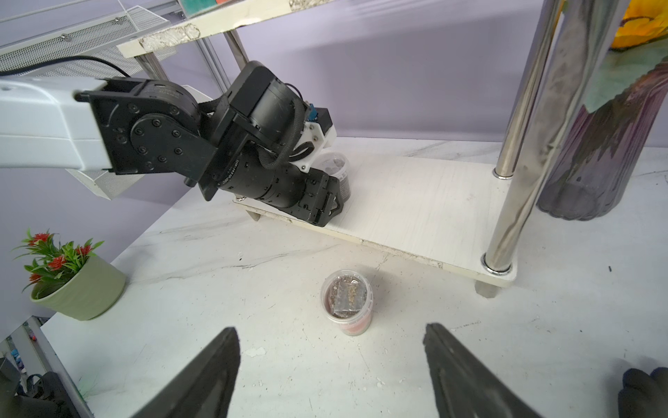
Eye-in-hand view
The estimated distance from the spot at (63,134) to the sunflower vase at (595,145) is 21.4 inches.
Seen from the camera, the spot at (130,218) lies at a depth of 25.2 inches.
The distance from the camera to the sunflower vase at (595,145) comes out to 11.7 inches.
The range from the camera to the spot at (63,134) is 6.5 inches.
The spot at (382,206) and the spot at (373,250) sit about 3.1 inches from each other.
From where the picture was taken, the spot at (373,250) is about 16.2 inches away.
